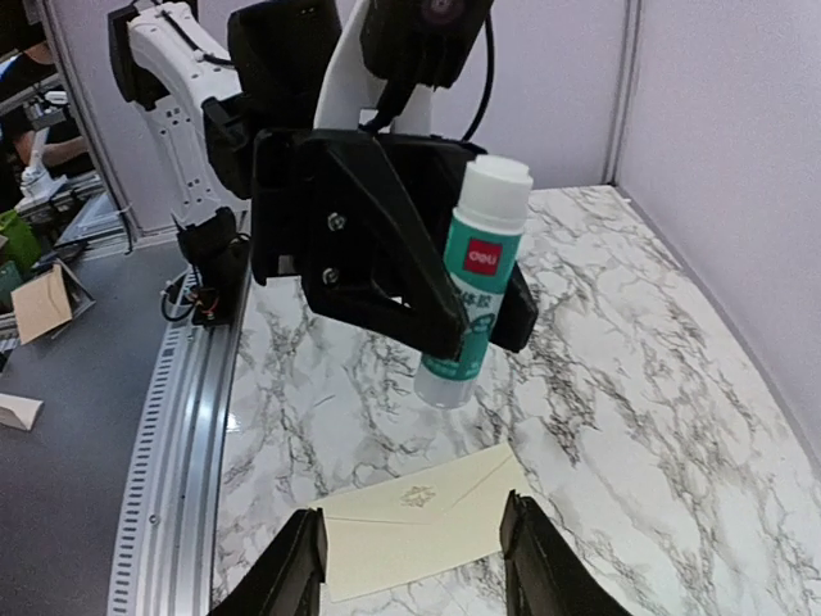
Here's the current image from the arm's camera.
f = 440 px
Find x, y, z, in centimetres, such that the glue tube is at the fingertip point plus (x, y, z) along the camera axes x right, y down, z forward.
(2.1, -7.5, 1.2)
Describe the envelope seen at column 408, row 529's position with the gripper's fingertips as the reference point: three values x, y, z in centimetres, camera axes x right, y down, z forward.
(0.7, 16.4, 29.7)
